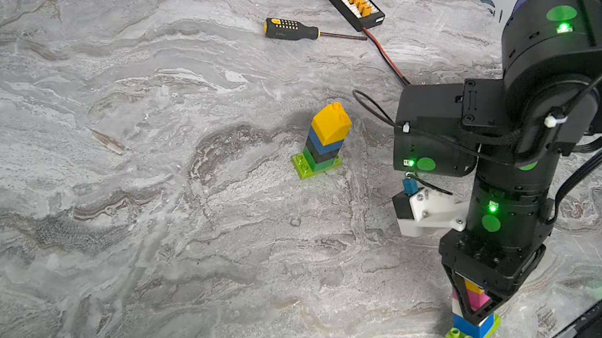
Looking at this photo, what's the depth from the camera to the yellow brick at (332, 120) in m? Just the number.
0.370

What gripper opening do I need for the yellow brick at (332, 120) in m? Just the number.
0.042

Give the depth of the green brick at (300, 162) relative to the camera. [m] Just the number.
0.429

